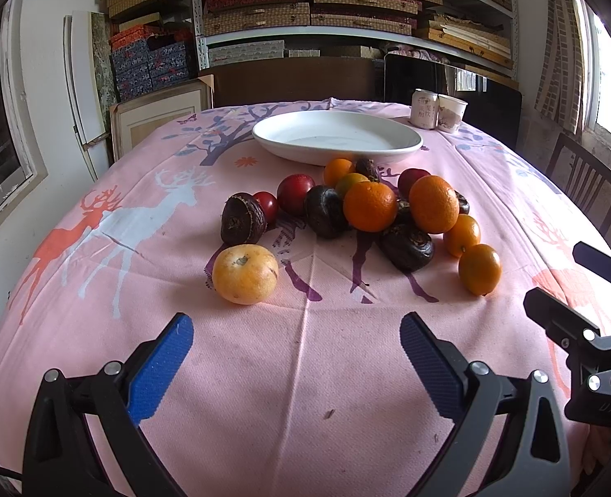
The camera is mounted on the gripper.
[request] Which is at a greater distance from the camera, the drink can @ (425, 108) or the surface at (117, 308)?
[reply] The drink can @ (425, 108)
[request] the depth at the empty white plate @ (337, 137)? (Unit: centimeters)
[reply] 39.6 cm
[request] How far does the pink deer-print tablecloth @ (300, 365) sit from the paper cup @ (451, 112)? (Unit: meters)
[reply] 0.590 m
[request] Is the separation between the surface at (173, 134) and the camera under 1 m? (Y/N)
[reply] Y
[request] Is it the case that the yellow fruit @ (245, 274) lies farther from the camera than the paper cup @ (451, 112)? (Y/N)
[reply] N
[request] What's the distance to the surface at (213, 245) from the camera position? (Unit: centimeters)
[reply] 21.1 cm
